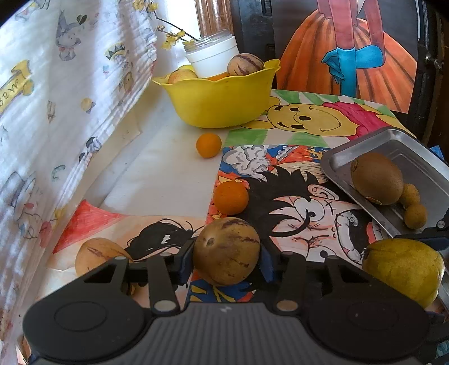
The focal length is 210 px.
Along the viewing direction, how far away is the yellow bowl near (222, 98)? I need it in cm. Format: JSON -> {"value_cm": 26.8}
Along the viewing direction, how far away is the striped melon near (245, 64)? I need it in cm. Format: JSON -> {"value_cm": 23.6}
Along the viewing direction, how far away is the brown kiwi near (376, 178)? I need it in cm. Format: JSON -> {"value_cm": 15.9}
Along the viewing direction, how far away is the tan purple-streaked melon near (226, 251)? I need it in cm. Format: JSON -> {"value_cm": 11.9}
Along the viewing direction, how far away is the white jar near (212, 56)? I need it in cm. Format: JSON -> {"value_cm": 25.0}
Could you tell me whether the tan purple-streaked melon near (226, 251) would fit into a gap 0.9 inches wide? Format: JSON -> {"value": false}
